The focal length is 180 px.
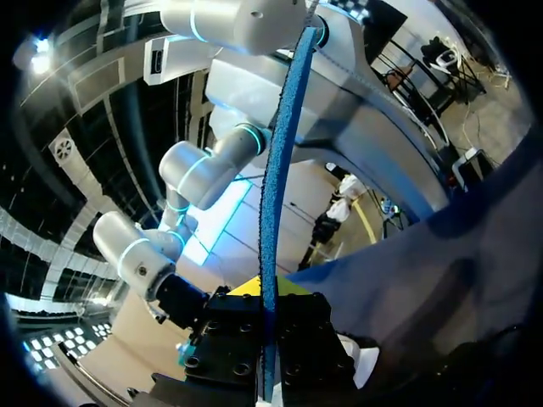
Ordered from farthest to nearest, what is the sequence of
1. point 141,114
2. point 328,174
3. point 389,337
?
1. point 141,114
2. point 328,174
3. point 389,337

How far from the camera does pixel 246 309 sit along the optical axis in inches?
2.81

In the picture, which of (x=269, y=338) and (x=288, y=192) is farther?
(x=288, y=192)

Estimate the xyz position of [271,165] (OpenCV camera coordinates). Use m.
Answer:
(0.000, -0.016, 0.068)

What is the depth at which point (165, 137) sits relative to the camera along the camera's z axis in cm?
474.7

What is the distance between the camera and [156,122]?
12.795 ft

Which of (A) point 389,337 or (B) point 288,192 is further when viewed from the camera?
(B) point 288,192

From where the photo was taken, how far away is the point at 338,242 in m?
2.037

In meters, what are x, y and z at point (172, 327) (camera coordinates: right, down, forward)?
(-1.275, 1.568, 1.697)

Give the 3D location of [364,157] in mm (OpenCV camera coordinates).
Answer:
(323, -173, 538)

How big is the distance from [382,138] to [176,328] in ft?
8.848

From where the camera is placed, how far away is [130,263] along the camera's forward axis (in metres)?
0.225

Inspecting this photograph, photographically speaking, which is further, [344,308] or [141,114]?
[141,114]

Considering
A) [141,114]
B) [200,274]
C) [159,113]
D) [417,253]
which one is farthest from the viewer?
[159,113]

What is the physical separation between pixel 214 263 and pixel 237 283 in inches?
15.13

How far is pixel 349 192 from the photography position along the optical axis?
222.3 cm

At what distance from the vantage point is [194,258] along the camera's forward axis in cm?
177.2

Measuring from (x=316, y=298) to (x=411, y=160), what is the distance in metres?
0.616

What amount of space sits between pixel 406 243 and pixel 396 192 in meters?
0.371

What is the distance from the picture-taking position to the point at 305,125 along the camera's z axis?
0.400 metres

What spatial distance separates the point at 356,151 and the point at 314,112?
25.6cm

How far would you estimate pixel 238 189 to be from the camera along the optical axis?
167.3 cm

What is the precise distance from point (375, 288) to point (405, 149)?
1.490 feet
